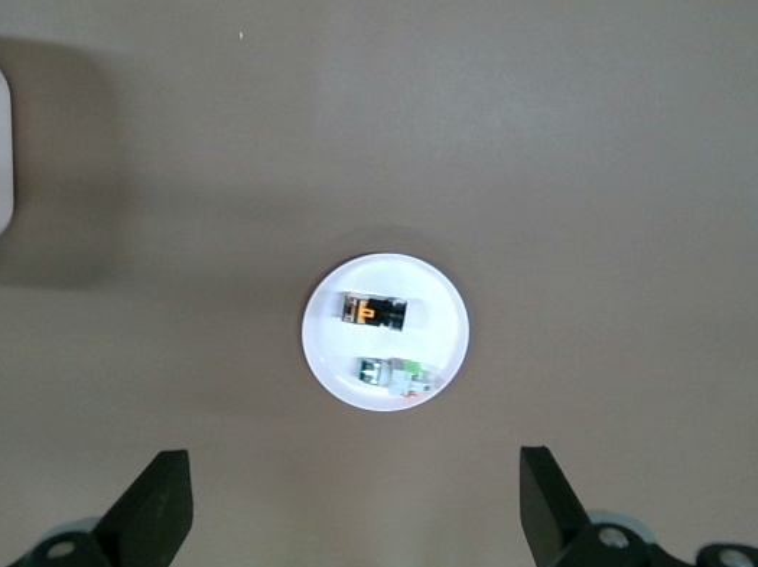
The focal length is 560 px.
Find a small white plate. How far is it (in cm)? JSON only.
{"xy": [435, 336], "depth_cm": 63.6}
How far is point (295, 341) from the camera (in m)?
0.63
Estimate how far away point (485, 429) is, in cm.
66.6
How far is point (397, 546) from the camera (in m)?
0.69
